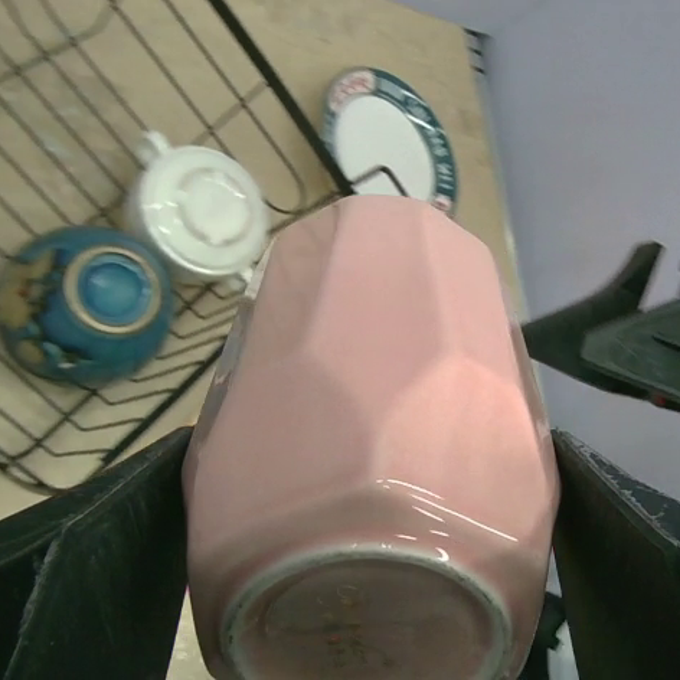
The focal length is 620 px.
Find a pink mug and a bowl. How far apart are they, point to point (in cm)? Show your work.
Pink mug: pixel (372, 489), depth: about 9.2 cm
Bowl: pixel (84, 309), depth: about 40.4 cm
Gap across the image: about 21.1 cm
Depth gap = 40.4 - 9.2 = 31.2 cm
Distance = sqrt(gap across the image^2 + depth gap^2) = sqrt(21.1^2 + 31.2^2) = 37.7 cm
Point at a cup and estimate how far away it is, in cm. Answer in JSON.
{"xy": [195, 205], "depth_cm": 48.5}
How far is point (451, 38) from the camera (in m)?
0.871
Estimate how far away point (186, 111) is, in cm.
57.8
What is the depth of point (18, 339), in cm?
40.7
